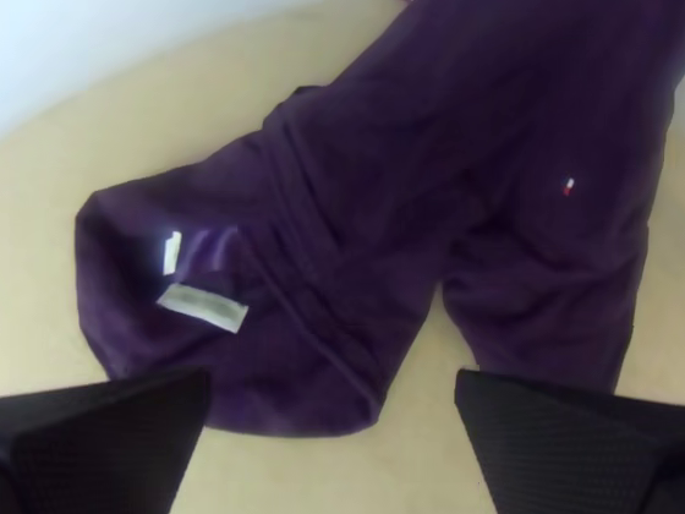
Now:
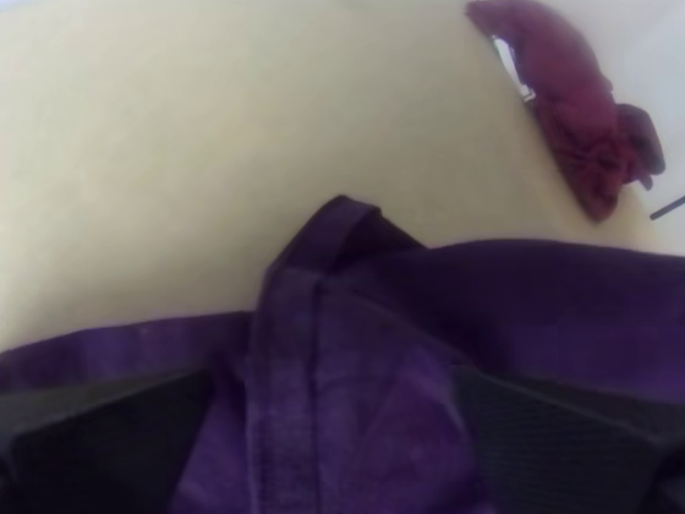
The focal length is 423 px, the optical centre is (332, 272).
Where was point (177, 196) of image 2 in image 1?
[227, 107]
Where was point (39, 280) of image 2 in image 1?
[158, 157]
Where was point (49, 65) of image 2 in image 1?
[130, 83]
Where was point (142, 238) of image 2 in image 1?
[212, 126]
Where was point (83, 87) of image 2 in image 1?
[156, 85]
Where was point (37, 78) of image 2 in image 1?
[125, 90]
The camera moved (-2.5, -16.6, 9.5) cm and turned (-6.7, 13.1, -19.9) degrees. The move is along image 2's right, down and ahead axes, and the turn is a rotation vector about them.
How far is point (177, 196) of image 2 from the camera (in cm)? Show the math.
Match in image 1: (227, 107)
Lens distortion: too large to triangulate
Depth by eye ≈ 18.2 cm
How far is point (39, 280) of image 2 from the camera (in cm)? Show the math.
Match in image 1: (158, 157)
Lens distortion: too large to triangulate
Depth by eye ≈ 14.3 cm
